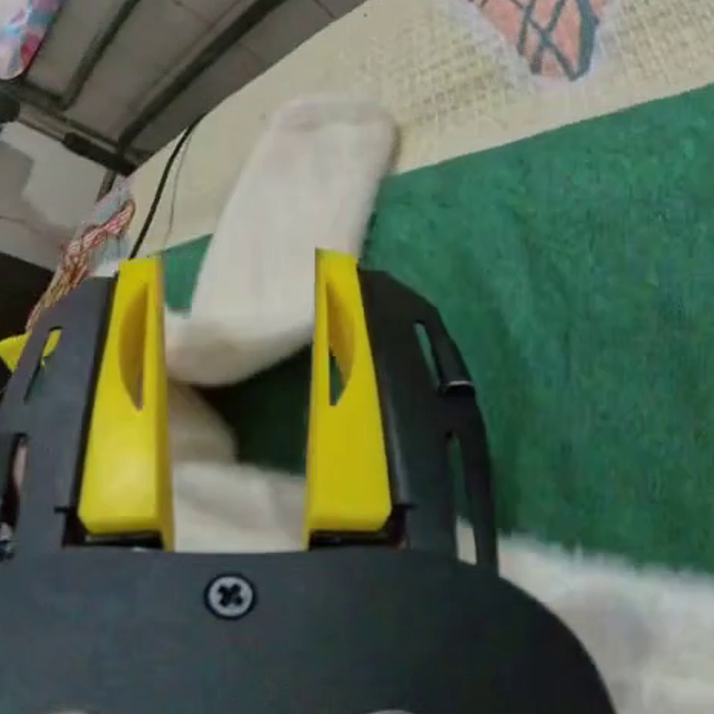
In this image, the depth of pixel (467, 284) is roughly 22.6 cm.
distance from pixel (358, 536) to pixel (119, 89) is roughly 135.8 cm
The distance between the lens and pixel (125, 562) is 4.9 cm.
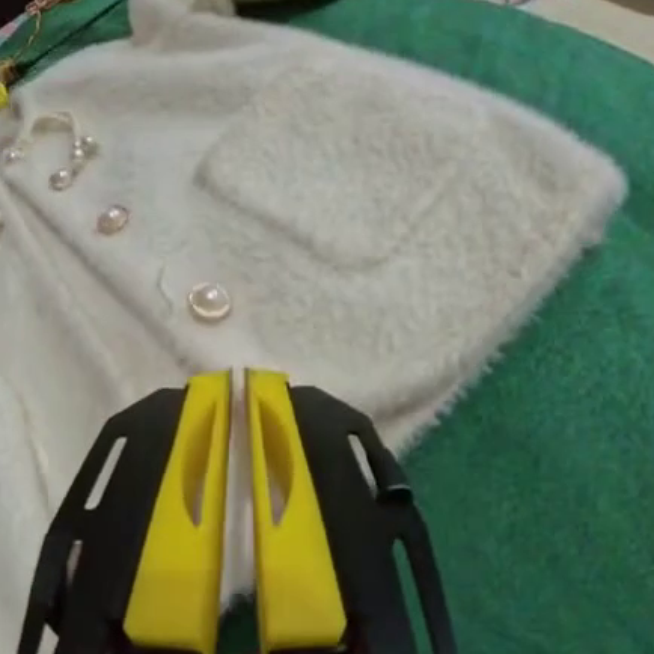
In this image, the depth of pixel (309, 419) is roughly 9.8 cm.
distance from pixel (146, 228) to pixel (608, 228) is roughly 30.4 cm
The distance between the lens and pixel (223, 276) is 24.5 cm.
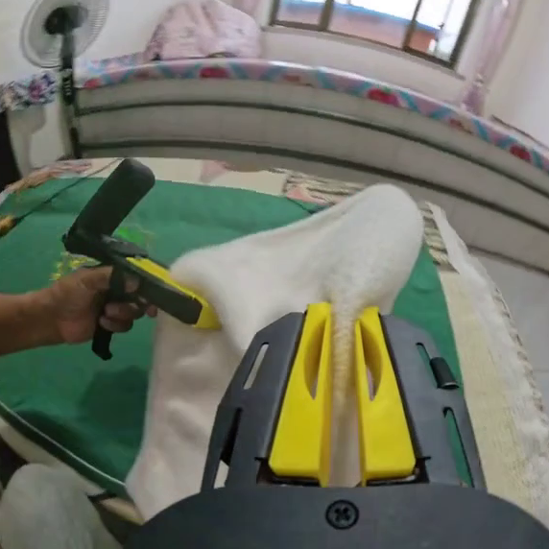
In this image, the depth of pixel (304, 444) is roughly 6.0 cm.
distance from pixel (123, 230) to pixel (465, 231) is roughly 178.4 cm
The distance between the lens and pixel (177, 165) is 104.7 cm.
